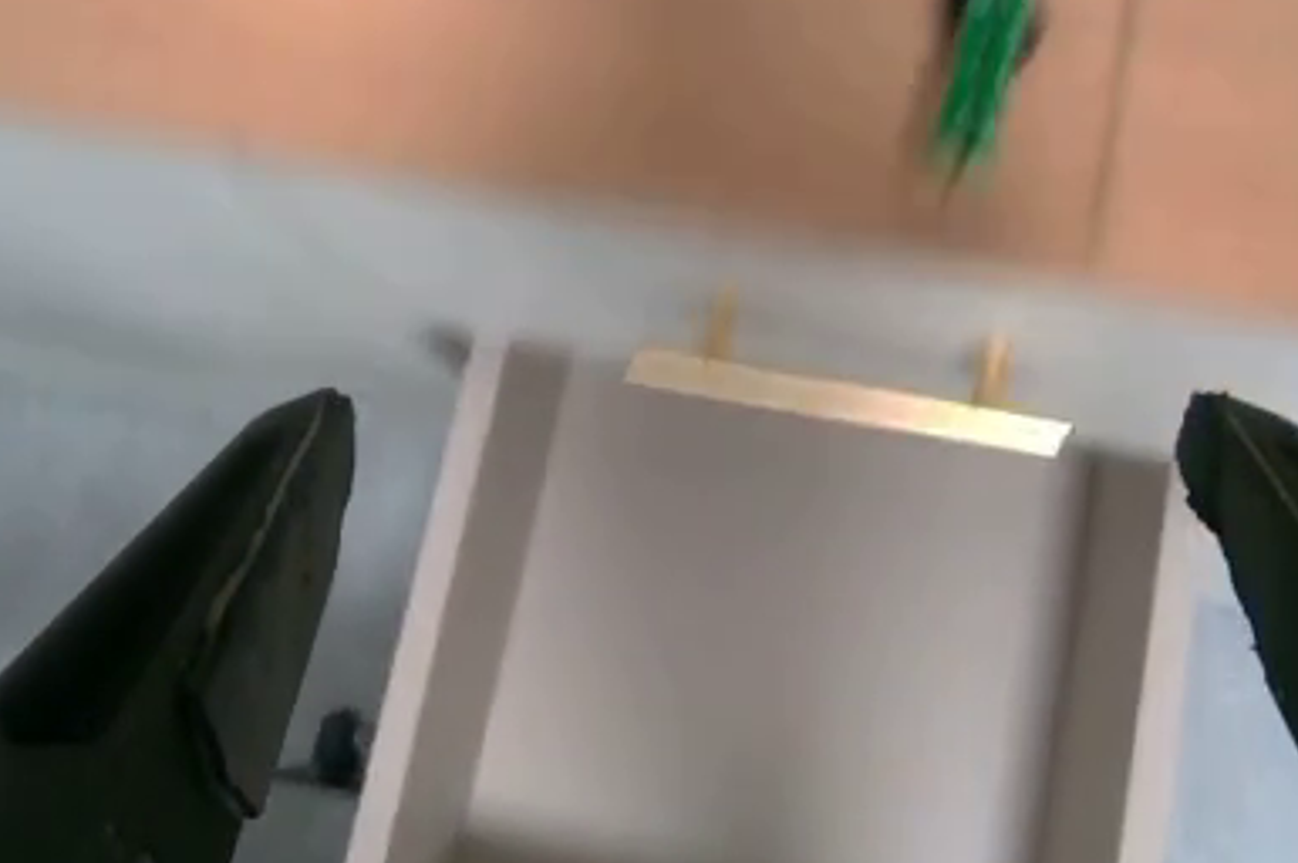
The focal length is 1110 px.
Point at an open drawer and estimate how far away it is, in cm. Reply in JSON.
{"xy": [767, 719], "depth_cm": 63.2}
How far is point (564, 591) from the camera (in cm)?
64.3
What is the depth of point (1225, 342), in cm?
27.6
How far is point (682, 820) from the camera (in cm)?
62.1
